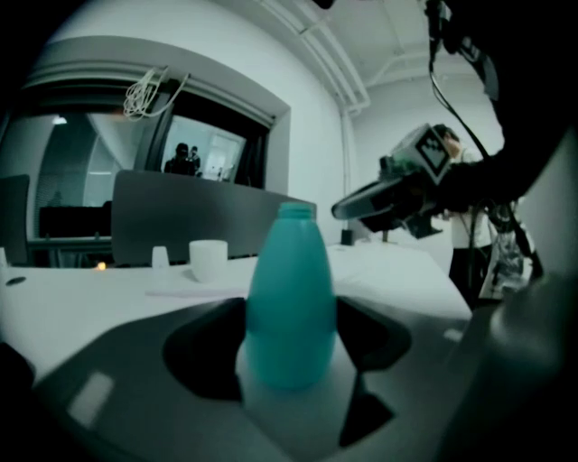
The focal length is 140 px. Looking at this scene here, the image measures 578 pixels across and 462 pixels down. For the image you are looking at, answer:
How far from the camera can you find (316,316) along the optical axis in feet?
0.235

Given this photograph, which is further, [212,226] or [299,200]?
[299,200]

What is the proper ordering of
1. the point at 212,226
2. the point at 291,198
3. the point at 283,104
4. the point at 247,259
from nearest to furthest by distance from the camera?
the point at 212,226 < the point at 247,259 < the point at 291,198 < the point at 283,104

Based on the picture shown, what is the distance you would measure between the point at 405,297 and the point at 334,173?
1.400 m

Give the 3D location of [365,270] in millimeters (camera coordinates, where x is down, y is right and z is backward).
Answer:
(124, 235, -388)

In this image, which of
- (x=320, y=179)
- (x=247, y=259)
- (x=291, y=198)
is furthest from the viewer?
(x=320, y=179)

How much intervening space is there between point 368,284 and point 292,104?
3.995ft

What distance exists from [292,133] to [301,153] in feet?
0.523

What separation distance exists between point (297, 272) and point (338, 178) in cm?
158.5

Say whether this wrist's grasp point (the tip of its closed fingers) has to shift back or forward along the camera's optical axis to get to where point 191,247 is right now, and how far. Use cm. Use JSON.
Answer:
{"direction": "forward", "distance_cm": 12.3}

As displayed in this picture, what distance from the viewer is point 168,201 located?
0.279 metres

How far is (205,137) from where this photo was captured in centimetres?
80.9

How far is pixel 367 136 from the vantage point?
1.590 metres

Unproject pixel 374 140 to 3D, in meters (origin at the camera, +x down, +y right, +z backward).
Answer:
(-1.277, 1.181, -1.529)

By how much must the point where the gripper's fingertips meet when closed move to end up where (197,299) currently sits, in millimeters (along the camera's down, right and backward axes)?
(58, -159, -73)

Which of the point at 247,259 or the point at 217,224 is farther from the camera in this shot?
the point at 247,259

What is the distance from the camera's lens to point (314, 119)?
1043mm

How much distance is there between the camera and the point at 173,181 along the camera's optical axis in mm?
281

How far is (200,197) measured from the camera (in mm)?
336

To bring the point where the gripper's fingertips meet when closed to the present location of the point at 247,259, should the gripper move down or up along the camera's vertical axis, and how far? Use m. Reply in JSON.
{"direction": "down", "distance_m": 0.045}

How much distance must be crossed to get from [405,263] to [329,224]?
2.809ft

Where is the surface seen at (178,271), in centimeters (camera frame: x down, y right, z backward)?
(10.0, -27.8, -27.7)

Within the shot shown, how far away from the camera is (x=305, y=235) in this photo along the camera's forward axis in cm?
8.5

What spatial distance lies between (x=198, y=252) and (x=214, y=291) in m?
0.082

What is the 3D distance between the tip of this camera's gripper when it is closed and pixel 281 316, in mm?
42

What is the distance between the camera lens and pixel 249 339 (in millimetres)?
77

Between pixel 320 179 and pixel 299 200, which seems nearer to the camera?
pixel 299 200
